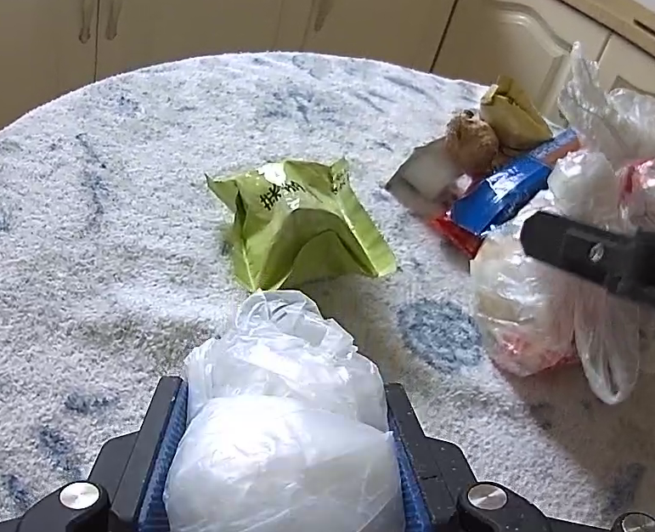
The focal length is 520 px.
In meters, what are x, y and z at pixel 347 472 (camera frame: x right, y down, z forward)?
(0.004, 0.035, 0.090)

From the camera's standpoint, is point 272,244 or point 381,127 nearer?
point 272,244

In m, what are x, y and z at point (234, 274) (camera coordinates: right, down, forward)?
(-0.038, 0.003, 0.223)

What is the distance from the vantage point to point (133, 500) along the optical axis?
0.08 m

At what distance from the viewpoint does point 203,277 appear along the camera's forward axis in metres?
0.22

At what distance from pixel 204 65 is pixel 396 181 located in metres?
0.17

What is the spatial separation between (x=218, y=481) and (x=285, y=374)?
31 mm

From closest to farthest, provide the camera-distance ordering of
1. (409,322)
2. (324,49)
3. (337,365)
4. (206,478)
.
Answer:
(206,478)
(337,365)
(409,322)
(324,49)

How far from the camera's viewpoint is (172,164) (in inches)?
10.68

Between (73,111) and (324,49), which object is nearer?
(73,111)

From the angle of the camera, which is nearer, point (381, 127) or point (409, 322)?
point (409, 322)

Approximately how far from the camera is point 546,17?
42.70 inches

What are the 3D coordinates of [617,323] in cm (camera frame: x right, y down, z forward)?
(12.0, 2.3, 20.5)

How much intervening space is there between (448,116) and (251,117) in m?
0.17

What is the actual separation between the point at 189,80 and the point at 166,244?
6.70 inches

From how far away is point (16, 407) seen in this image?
152 mm

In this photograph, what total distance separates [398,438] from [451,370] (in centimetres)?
11.6

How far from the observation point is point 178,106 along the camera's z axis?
1.041ft

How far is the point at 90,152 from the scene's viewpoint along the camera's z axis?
262 mm

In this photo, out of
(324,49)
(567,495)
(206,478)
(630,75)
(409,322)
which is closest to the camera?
(206,478)

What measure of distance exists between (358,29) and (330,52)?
0.283 feet

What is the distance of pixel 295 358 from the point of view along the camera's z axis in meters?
0.12

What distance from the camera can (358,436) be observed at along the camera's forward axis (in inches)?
3.79
